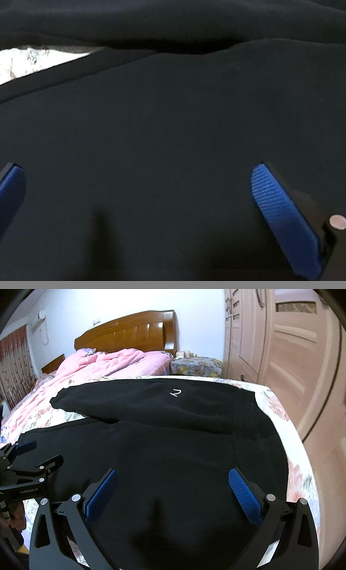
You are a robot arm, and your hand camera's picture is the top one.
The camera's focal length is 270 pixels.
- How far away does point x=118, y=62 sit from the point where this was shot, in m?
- Close to 0.225 m.
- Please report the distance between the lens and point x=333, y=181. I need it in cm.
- 15.9 cm.
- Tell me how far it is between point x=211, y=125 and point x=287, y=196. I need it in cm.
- 10.2 cm or so.
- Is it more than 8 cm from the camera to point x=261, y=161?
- yes
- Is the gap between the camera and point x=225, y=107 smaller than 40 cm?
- yes
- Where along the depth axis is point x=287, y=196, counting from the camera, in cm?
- Maybe 9.3 cm.
